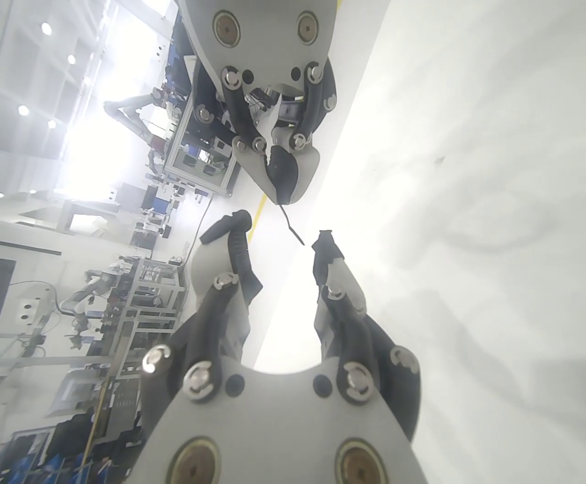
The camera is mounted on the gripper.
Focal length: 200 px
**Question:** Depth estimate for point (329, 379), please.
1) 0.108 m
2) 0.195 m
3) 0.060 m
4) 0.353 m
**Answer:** 3

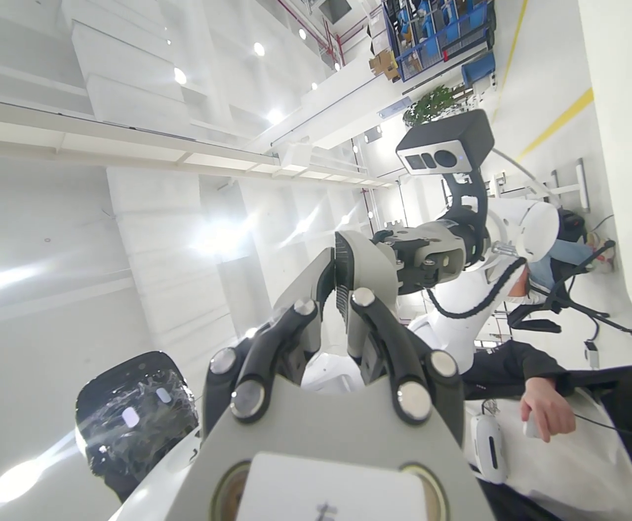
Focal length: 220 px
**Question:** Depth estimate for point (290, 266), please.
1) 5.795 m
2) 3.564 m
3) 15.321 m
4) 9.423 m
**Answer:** 1

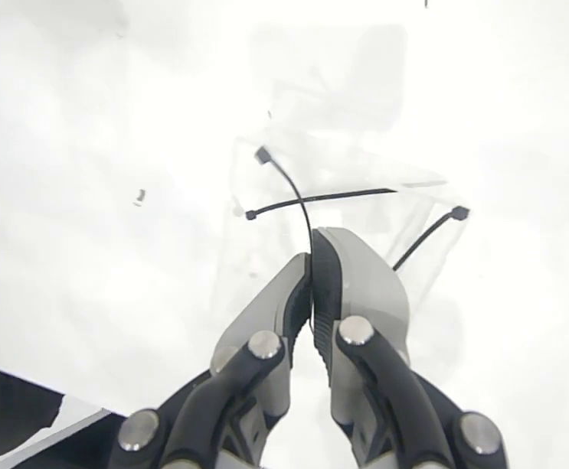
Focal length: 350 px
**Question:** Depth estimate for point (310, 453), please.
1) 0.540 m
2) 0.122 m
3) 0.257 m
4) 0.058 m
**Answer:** 3

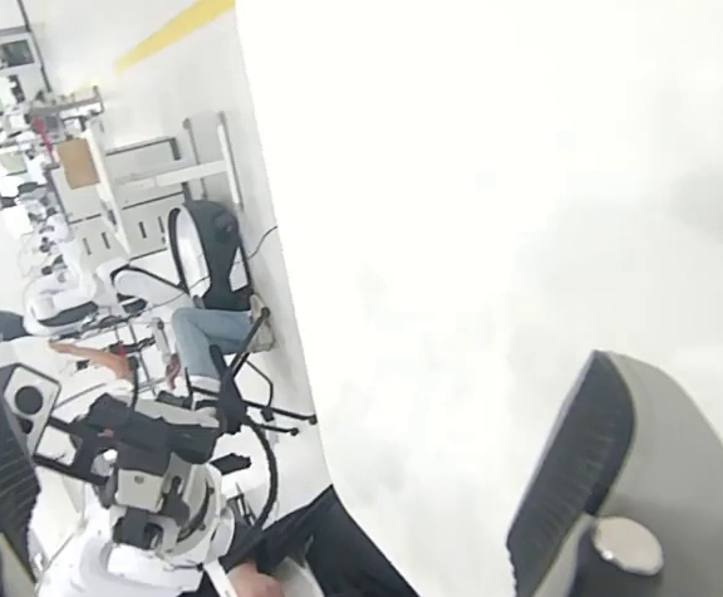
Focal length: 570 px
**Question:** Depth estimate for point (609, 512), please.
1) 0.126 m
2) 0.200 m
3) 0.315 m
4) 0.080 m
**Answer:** 4

